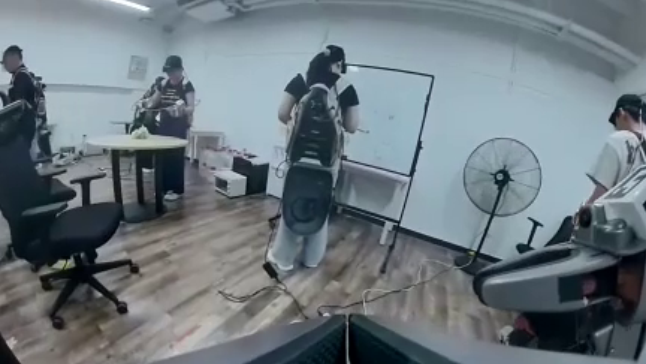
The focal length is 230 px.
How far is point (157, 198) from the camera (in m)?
1.891
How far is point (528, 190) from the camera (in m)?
1.889
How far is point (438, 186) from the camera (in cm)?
261.9
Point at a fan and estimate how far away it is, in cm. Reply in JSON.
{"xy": [503, 177], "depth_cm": 199.0}
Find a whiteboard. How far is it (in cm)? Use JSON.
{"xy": [386, 120], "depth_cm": 189.0}
